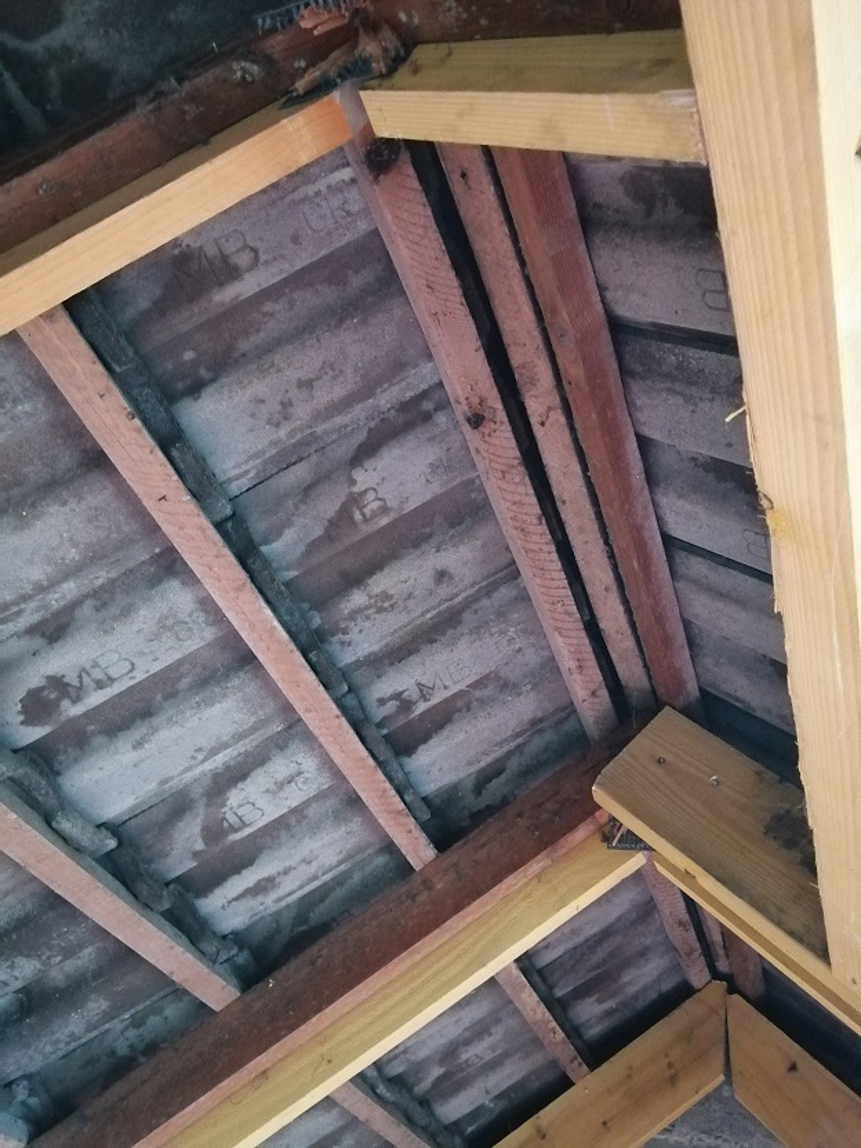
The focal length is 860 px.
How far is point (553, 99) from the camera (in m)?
0.525
